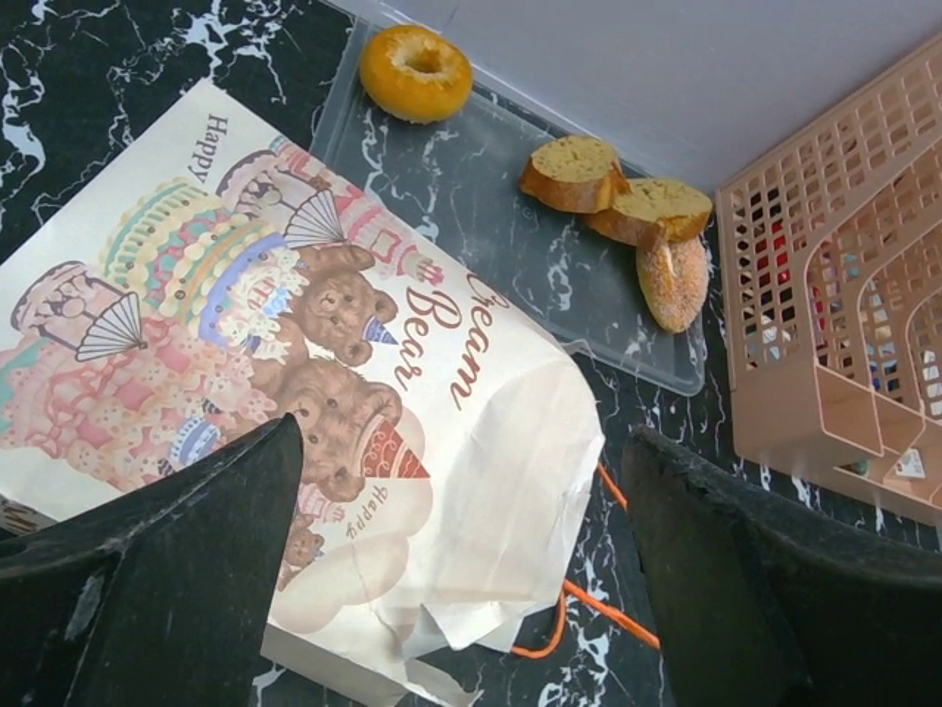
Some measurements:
- Does a rightward nudge carry the bag located at (224, 298) away from the centre or toward the centre of the image?
= toward the centre
- If a marble started at the bag located at (224, 298) and rolled straight toward the left edge of the photo, would it cross the photo's centre line?
= no
